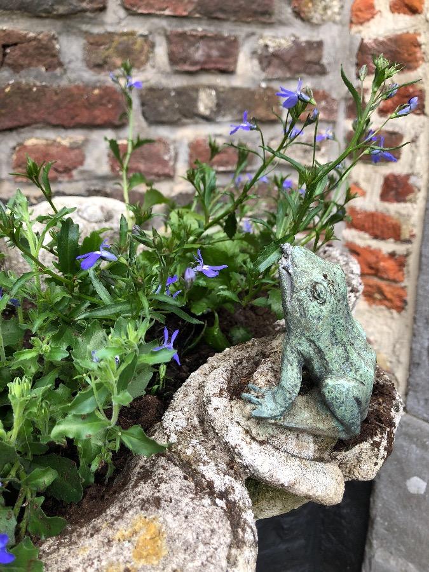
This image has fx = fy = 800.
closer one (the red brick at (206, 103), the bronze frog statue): The bronze frog statue.
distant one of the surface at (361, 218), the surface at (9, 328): The surface at (361, 218).
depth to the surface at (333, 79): 1.036 metres.
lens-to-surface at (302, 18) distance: 0.992 metres.
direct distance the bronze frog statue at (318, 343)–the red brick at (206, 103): 0.472 metres.
